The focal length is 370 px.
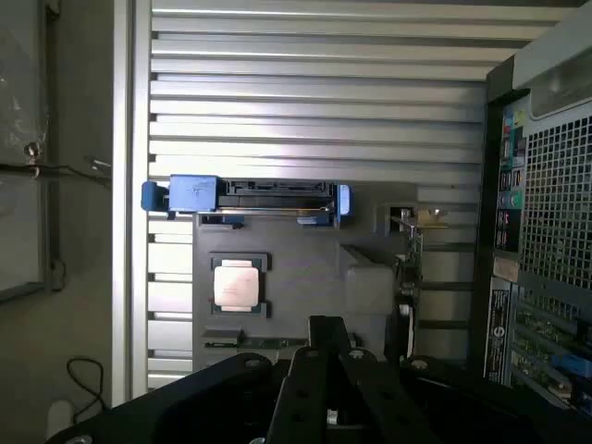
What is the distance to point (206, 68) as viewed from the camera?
36.0 cm

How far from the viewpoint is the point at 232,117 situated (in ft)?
1.184

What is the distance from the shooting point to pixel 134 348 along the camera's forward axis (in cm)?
37.4

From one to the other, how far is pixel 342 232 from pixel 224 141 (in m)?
0.148

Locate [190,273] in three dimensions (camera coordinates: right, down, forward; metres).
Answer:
(-0.106, 0.047, 0.367)

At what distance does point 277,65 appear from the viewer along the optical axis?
35.7 cm

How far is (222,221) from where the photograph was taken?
0.327 m

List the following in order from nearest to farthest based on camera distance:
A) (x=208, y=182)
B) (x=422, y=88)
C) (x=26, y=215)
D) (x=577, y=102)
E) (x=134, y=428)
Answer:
1. (x=134, y=428)
2. (x=208, y=182)
3. (x=577, y=102)
4. (x=422, y=88)
5. (x=26, y=215)

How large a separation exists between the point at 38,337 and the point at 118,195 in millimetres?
1219

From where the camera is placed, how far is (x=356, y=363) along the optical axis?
4.11 inches

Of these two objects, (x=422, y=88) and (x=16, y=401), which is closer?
(x=422, y=88)

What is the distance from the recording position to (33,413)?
4.197 ft

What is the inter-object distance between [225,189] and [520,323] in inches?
11.35

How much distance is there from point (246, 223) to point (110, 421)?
282 millimetres

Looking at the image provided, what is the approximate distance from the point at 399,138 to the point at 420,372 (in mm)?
293

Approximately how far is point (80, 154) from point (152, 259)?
3.524 feet

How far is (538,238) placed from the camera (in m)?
0.278

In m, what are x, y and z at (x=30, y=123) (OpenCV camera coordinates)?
(-0.808, -0.315, 1.100)

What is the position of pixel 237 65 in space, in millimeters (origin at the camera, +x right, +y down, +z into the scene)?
(-57, -159, 358)

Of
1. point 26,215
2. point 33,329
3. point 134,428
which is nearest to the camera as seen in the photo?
point 134,428

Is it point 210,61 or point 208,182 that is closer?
point 208,182

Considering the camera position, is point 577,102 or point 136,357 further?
point 136,357

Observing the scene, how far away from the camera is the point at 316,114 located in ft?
1.176
